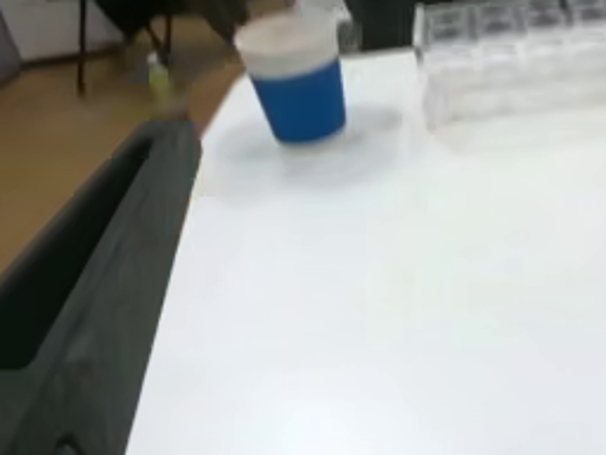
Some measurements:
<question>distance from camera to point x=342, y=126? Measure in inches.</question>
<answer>The camera is separated from point x=342, y=126 by 23.9 inches.</answer>
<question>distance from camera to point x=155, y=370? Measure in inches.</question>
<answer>The camera is separated from point x=155, y=370 by 17.2 inches.</answer>
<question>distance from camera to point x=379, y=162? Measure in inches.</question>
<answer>The camera is separated from point x=379, y=162 by 22.0 inches.</answer>
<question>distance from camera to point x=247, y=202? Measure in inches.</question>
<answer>The camera is separated from point x=247, y=202 by 21.9 inches.</answer>
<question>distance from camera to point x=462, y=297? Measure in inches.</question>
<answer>The camera is separated from point x=462, y=297 by 16.5 inches.</answer>
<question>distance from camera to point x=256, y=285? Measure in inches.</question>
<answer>The camera is separated from point x=256, y=285 by 18.7 inches.</answer>
